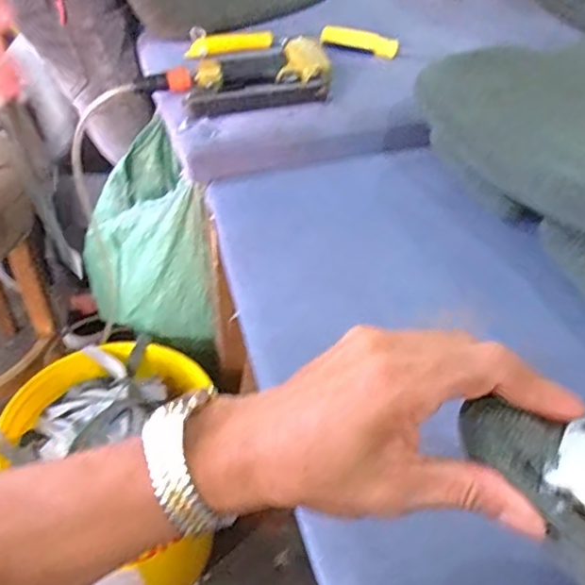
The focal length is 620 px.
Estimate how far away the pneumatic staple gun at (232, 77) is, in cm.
81.0
